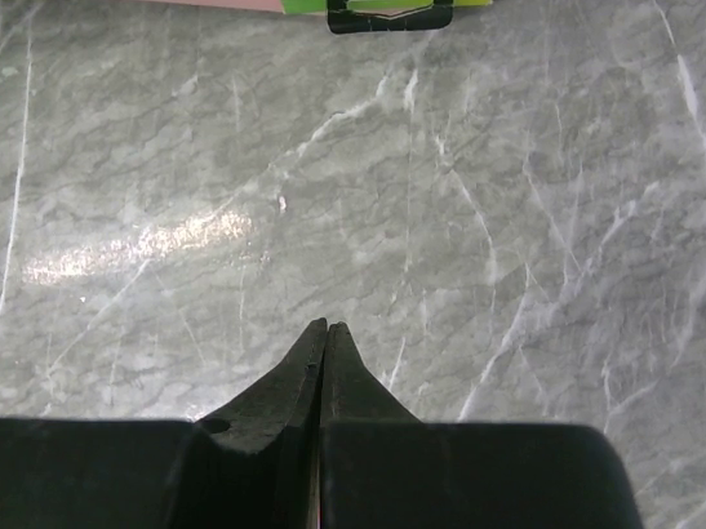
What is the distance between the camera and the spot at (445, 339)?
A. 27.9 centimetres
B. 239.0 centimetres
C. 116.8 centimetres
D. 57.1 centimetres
A

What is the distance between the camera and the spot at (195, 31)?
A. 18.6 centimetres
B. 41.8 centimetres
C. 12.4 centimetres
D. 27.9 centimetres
D

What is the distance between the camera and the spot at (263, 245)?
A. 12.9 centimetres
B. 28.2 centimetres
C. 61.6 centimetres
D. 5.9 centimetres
B

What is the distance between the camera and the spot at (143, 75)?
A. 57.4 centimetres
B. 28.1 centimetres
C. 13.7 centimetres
B

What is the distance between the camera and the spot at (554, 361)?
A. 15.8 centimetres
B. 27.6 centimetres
B

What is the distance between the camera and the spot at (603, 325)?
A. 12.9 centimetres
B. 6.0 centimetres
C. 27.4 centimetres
C

